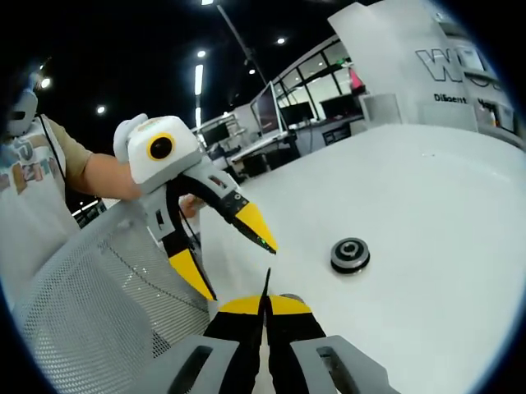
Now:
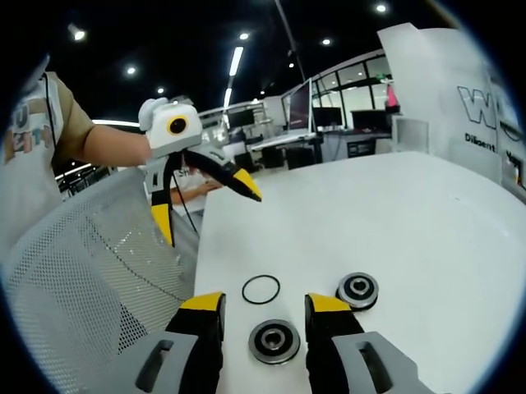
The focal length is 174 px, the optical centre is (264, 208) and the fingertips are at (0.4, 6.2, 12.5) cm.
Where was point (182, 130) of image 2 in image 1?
[169, 153]
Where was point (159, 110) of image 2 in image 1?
[134, 133]
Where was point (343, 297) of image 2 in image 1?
[336, 261]
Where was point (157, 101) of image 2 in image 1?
[131, 122]
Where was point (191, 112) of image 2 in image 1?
[175, 125]
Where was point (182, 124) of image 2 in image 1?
[166, 144]
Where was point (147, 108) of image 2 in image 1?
[121, 134]
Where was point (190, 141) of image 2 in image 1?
[183, 163]
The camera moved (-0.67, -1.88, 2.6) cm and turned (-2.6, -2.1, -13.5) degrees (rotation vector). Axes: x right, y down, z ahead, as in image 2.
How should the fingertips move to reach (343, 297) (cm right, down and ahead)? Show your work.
Match in image 1: (336, 261)
Lens distortion: too large to triangulate
Estimated depth ~ 13.2 cm
Right of the camera ~ 7.2 cm
Down from the camera ~ 8.1 cm
From the fingertips = (right, down, depth) - fingertips = (7.2, 8.1, 13.2) - (0.4, 6.2, 12.5) = (6.8, 1.9, 0.7) cm
Would the fingertips close on that exact spot? no
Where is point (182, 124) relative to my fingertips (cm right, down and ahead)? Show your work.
Match in image 1: (166, 144)
Lens distortion: too large to triangulate
Estimated depth ~ 18.4 cm
Right of the camera ~ -10.5 cm
Down from the camera ~ -10.7 cm
From the fingertips = (right, down, depth) - fingertips = (-10.5, -10.7, 18.4) - (0.4, 6.2, 12.5) = (-10.9, -16.9, 5.9) cm
Would the fingertips close on that exact spot? no
